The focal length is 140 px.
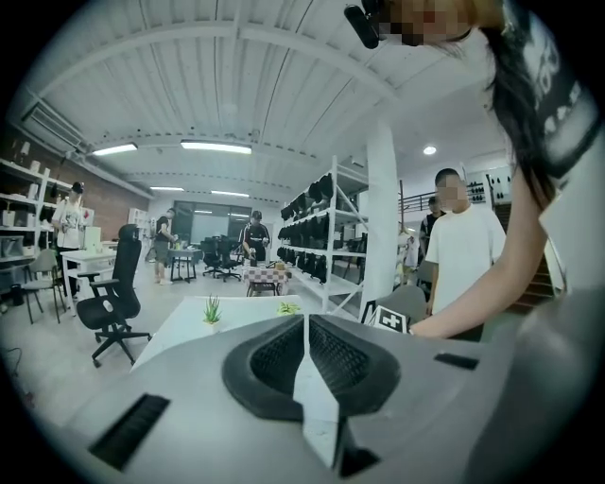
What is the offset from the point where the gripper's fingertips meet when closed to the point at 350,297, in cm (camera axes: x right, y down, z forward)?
(49.5, 53.2, 133.9)

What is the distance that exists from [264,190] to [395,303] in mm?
4655

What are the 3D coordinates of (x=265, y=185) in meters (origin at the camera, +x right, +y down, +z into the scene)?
(-1.244, -1.863, 4.330)

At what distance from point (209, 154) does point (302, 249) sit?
3.028m

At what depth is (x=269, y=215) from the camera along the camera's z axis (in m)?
5.178

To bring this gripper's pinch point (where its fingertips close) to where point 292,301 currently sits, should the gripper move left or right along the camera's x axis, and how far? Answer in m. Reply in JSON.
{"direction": "left", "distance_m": 0.072}

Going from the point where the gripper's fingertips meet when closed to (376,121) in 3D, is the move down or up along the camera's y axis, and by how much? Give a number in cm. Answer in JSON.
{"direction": "up", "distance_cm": 154.2}

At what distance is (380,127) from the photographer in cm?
130.4

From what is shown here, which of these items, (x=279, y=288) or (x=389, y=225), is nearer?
(x=389, y=225)

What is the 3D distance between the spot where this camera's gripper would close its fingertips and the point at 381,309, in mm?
246

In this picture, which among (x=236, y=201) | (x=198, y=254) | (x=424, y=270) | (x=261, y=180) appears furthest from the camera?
(x=236, y=201)

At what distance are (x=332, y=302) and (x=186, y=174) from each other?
16.752 feet

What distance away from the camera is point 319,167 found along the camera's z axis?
2.904 meters

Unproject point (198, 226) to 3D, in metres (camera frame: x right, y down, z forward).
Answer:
(-3.741, -0.602, 4.362)

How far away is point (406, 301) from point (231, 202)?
5.442 meters

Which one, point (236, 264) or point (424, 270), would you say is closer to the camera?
point (424, 270)

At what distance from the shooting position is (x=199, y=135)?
190.1 cm

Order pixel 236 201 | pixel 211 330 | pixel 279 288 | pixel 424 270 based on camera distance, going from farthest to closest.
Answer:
pixel 236 201
pixel 279 288
pixel 424 270
pixel 211 330

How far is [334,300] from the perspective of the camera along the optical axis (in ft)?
7.295

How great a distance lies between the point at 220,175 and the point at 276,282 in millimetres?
3589

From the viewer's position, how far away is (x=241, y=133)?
2.022m

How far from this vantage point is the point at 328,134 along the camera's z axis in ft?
6.652

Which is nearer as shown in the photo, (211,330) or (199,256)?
(211,330)

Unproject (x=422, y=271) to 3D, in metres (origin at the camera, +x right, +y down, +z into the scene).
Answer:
(1.181, 0.285, 1.171)

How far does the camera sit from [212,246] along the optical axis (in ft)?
12.066

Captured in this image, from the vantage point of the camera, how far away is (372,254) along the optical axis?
4.517 ft

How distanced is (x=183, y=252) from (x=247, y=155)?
2.539m
